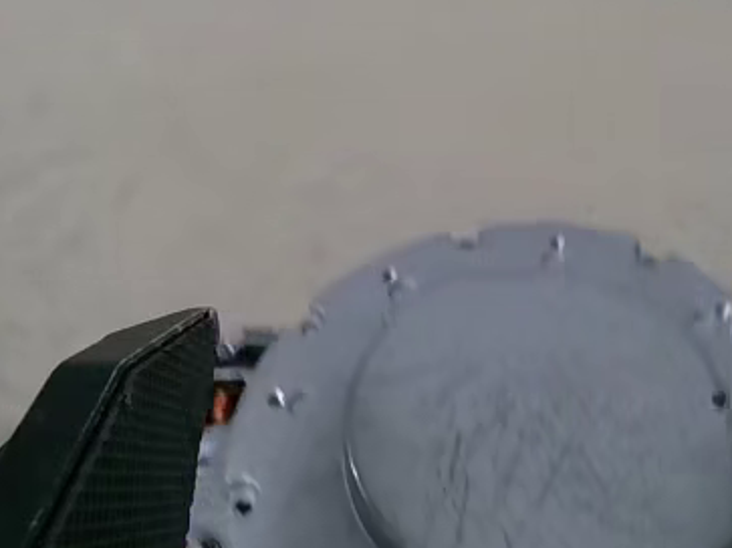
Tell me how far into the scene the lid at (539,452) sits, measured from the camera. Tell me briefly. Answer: From where the picture was taken, the lid at (539,452) is about 10.7 cm away.
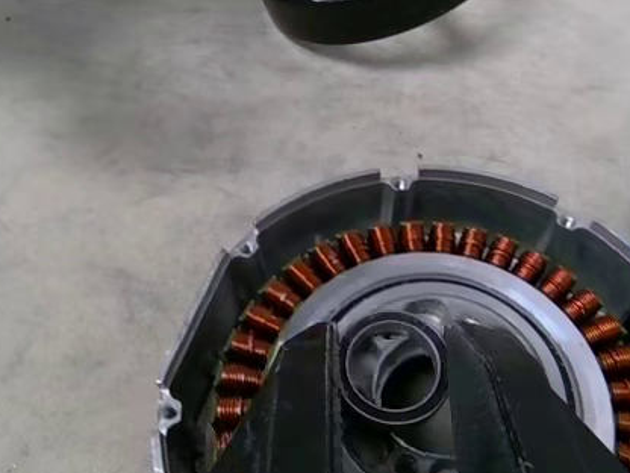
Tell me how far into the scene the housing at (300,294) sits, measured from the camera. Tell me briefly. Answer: From where the picture was taken, the housing at (300,294) is about 11.1 cm away.
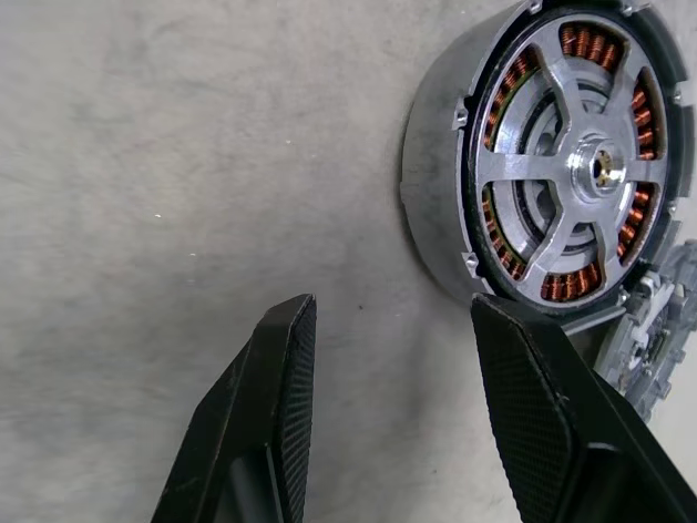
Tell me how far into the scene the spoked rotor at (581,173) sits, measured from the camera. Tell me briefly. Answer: From where the picture was taken, the spoked rotor at (581,173) is about 11.7 cm away.
